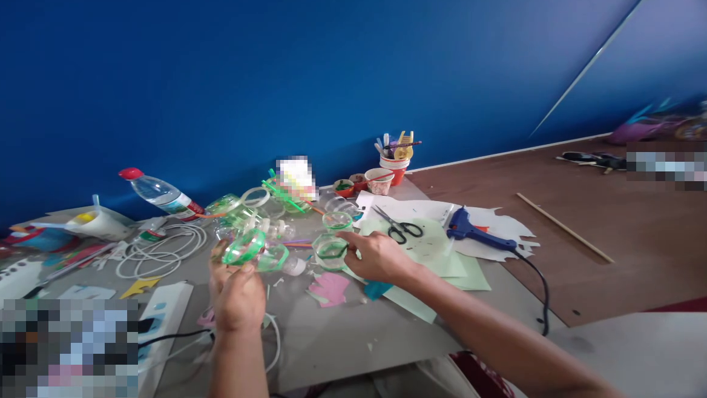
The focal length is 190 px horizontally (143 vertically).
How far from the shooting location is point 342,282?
1.135 ft

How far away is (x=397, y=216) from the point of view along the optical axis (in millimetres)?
466

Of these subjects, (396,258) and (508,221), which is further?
(508,221)

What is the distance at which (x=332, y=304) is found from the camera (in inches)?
12.50

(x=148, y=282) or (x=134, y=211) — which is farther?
(x=134, y=211)

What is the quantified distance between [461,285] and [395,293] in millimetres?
110

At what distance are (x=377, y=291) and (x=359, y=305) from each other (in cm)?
4.3

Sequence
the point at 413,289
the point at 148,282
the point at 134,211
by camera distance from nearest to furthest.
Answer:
1. the point at 413,289
2. the point at 148,282
3. the point at 134,211

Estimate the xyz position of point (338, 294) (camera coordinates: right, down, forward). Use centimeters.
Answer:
(-2.6, 22.0, 32.9)

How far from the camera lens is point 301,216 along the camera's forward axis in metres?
0.490

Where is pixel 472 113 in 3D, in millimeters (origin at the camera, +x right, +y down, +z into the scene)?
(338, -328, 601)

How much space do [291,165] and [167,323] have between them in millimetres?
446

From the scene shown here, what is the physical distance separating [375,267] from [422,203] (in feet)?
0.976

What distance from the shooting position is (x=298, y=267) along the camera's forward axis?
0.914 feet

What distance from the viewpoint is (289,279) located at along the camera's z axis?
0.356 m

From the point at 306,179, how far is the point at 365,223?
19.8cm

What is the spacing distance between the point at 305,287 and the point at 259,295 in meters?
0.113

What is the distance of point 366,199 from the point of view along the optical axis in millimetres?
514

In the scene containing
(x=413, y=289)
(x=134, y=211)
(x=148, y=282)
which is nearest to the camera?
(x=413, y=289)

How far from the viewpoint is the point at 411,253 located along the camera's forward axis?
388 millimetres

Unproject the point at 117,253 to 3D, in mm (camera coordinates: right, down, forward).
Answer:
(-595, 183, 421)

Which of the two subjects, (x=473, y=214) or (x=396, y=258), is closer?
(x=396, y=258)

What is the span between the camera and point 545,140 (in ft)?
2.246
